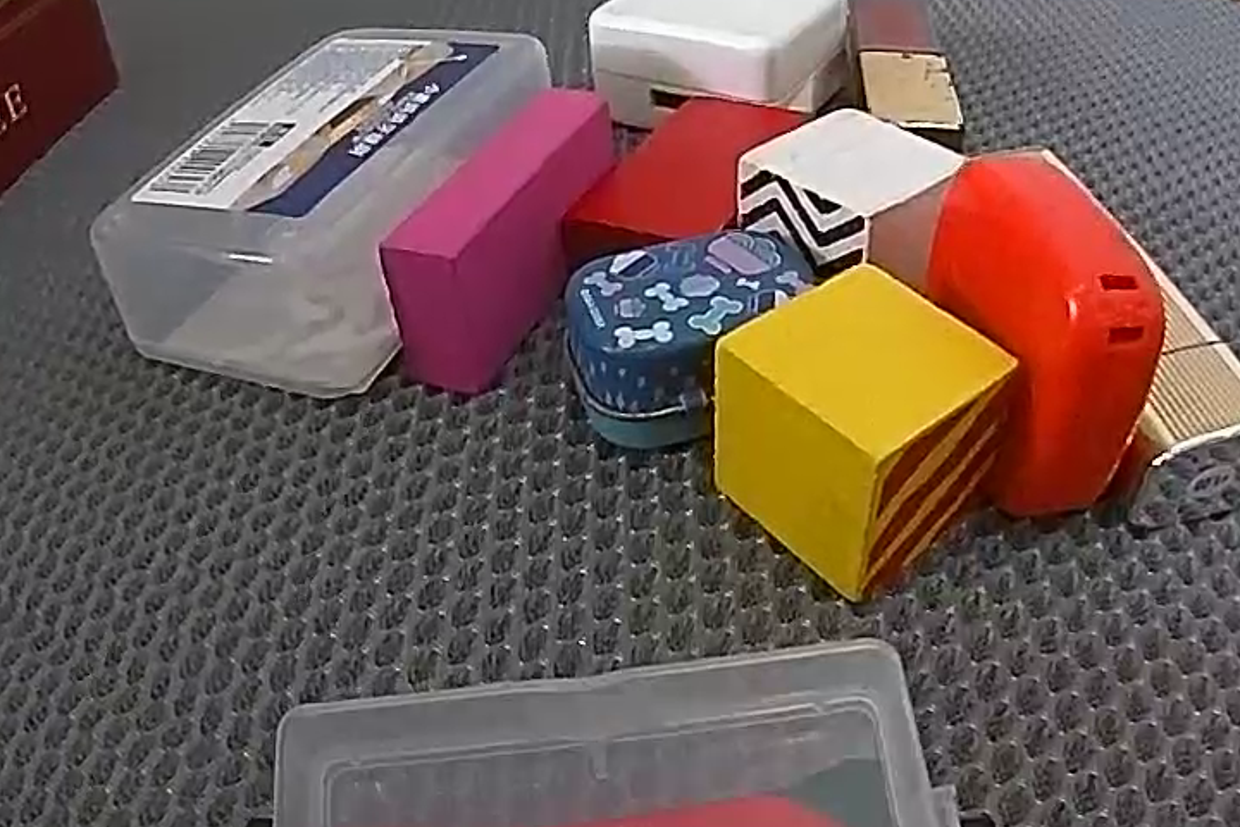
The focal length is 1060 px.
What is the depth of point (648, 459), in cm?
17.2
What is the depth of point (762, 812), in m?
0.10
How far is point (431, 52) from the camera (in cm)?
19.5
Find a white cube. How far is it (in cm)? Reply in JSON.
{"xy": [694, 33], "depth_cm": 20.8}
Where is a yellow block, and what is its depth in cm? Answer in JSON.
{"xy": [858, 414], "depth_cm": 13.1}
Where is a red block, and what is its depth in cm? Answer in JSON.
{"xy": [1030, 259], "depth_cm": 13.2}
